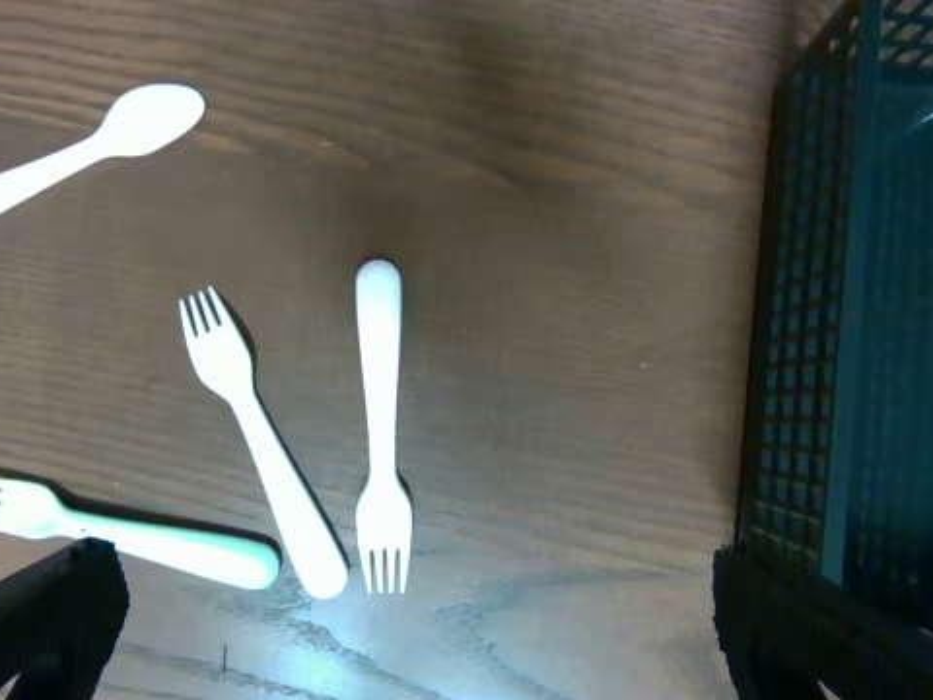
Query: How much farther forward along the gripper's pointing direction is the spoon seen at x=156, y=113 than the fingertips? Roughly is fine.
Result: In the pointing direction, the distance still to close between the jaws and the spoon is 267 mm.
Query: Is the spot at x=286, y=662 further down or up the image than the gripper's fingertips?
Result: In the image, the spot at x=286, y=662 appears further down.
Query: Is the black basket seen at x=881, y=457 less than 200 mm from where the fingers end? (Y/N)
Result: N
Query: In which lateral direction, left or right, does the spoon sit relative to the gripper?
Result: The lateral correction needed for the spoon is to the left.
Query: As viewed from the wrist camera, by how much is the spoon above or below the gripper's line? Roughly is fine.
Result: In the tool frame, the spoon's up/down displacement from the approach line is 40 mm up.
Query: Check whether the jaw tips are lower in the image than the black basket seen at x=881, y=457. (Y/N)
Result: Y.
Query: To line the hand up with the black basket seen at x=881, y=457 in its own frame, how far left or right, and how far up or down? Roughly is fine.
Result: The in-plane displacement from the gripper axis to the black basket seen at x=881, y=457 amounts to 231 mm right and 109 mm down.
